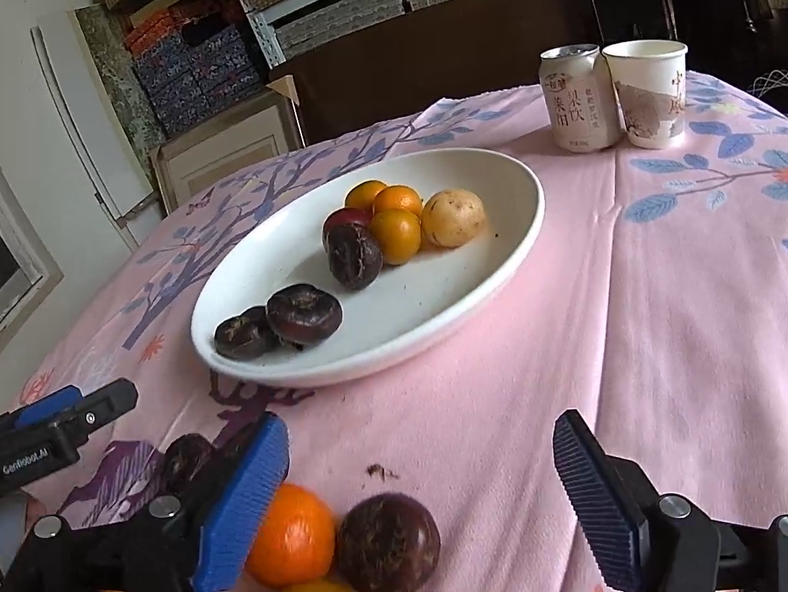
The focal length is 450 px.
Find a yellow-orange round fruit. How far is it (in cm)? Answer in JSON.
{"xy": [397, 232], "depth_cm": 28.2}
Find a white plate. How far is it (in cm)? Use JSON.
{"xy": [417, 303], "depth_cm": 26.1}
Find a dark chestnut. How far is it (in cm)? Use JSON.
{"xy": [389, 538], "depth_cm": 14.0}
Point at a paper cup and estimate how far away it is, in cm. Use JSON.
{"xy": [645, 68], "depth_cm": 27.4}
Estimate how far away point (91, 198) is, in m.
1.176
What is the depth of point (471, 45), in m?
1.003
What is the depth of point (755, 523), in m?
0.106
